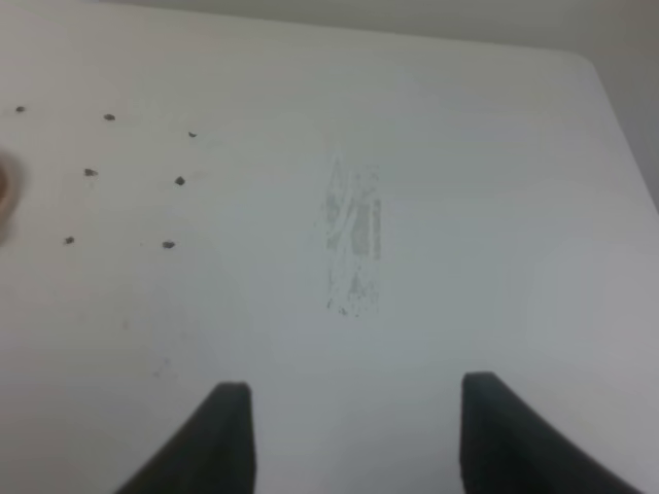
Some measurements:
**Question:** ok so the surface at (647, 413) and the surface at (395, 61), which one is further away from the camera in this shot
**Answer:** the surface at (395, 61)

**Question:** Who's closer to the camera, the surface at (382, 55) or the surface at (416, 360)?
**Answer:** the surface at (416, 360)

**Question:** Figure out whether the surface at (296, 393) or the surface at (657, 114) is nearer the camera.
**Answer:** the surface at (296, 393)

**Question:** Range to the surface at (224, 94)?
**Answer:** 59.9 cm

